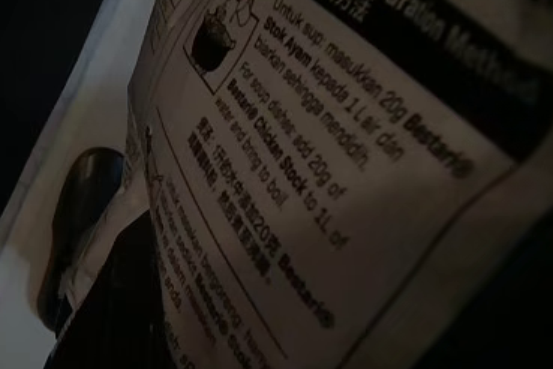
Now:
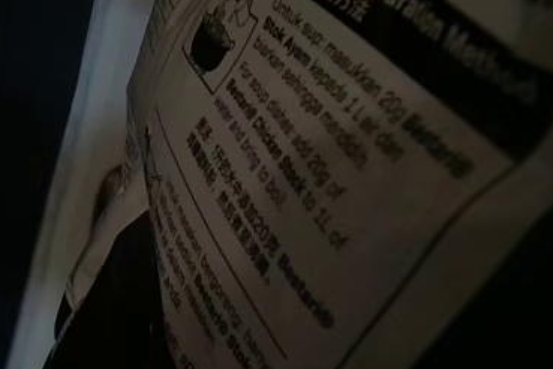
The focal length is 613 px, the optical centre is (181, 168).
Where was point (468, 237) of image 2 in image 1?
on the gripper
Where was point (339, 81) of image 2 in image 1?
moved
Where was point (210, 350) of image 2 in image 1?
on the gripper
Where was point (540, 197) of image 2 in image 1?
on the gripper
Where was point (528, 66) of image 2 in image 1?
on the gripper
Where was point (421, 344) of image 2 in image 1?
on the gripper
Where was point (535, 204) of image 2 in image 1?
on the gripper
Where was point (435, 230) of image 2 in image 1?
on the gripper
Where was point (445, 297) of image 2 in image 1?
on the gripper
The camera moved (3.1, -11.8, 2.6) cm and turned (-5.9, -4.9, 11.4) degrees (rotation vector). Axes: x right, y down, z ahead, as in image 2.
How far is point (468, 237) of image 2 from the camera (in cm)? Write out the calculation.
Same point in image 1: it moves with the camera, so can't triangulate
Depth ≈ 6.6 cm
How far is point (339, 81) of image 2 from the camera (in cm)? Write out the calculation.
Same point in image 1: it moved, so can't triangulate
Depth ≈ 6.9 cm
